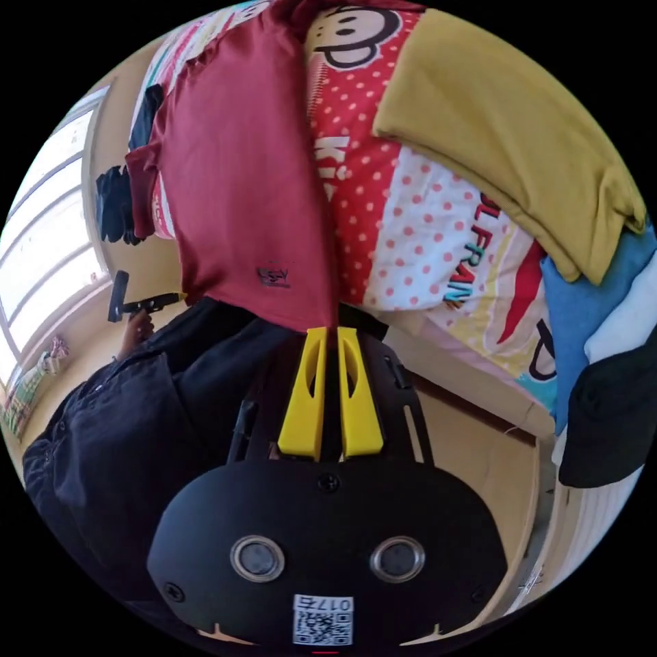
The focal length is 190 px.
The distance of the spot at pixel (358,441) from the bedspread near (424,226) is about 159 millimetres.
The distance of the spot at pixel (295,389) from the spot at pixel (452,254) is about 151 millimetres.
The distance of the spot at pixel (242,427) from the spot at pixel (361,274) is about 164 millimetres.
